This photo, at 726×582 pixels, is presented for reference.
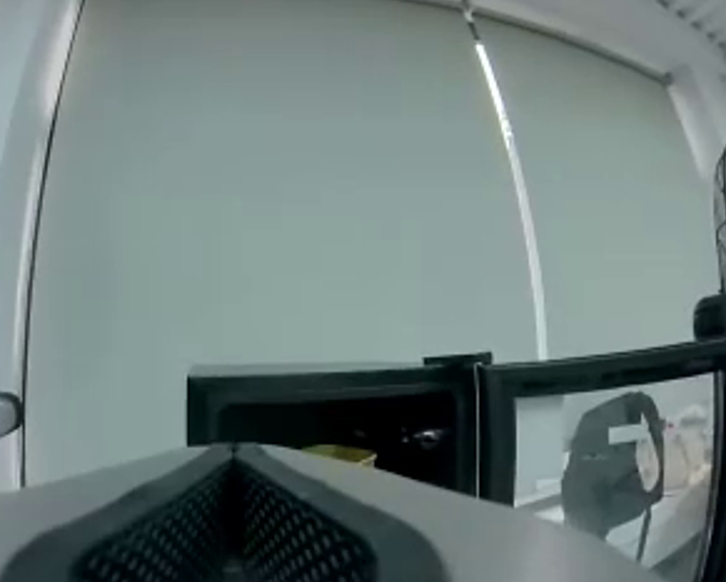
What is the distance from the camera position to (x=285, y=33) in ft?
4.255

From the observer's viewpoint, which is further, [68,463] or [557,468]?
[68,463]

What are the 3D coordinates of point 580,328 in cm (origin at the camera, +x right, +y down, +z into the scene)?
(88.2, 15.2, 152.6)

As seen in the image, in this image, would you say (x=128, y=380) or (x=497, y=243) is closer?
(x=128, y=380)

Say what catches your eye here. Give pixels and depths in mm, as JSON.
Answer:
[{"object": "fridge", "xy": [330, 398], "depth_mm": 455}]

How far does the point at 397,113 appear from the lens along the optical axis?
1.394 meters

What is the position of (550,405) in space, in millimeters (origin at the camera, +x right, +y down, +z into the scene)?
(251, 148, 497)

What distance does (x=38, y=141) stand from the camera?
0.863 m

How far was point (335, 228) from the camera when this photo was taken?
1222 millimetres

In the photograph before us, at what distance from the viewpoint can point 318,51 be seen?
1.329 meters

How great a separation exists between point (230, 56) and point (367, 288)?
0.993 m

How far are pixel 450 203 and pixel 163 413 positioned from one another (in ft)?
3.923

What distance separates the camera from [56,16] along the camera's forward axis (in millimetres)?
857

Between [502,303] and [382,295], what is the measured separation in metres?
0.473

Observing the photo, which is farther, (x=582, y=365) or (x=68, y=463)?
(x=68, y=463)

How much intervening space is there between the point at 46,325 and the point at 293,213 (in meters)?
0.857

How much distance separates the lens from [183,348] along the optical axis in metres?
0.996

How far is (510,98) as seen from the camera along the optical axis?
1.626 m
